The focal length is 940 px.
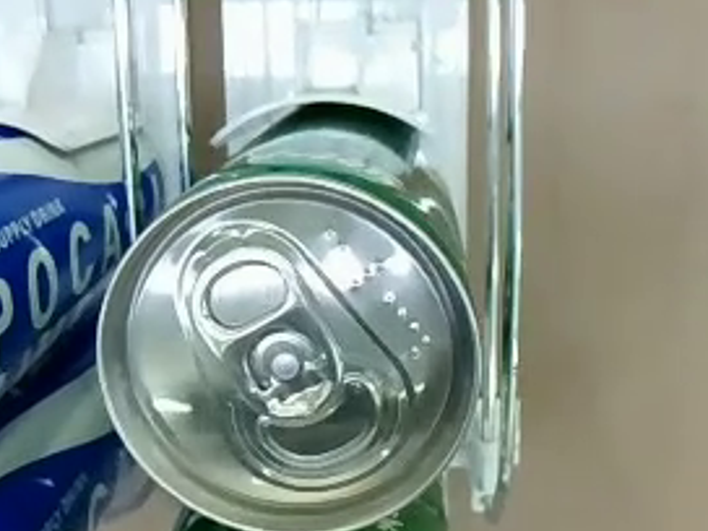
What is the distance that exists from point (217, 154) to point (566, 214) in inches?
3.84

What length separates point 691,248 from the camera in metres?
0.258

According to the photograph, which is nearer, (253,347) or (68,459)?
(253,347)

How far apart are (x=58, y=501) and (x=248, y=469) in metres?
0.071

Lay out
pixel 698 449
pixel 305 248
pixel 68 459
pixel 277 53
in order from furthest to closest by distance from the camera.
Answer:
pixel 698 449, pixel 277 53, pixel 68 459, pixel 305 248

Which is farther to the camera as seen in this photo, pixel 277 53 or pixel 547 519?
pixel 547 519

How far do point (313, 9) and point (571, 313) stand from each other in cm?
11.1

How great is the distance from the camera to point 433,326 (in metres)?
0.121

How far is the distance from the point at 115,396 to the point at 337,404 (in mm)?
30

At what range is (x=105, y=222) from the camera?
0.658 feet

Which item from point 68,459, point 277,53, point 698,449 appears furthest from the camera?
point 698,449

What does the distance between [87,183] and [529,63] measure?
0.399 feet

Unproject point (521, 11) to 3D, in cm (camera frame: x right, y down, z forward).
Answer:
(4.4, -6.8, 24.4)

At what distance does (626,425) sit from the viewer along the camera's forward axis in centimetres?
27.3

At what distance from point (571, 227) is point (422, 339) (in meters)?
0.149

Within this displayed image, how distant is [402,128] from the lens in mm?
236

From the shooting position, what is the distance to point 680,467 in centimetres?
27.6

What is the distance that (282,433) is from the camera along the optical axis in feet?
0.407

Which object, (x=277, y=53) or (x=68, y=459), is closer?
(x=68, y=459)

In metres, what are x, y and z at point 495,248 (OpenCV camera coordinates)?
(0.039, -0.005, 0.260)

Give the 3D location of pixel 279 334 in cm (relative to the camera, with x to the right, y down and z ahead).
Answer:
(-0.9, 0.9, 12.0)

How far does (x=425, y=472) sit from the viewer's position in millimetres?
125

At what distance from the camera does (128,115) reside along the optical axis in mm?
243
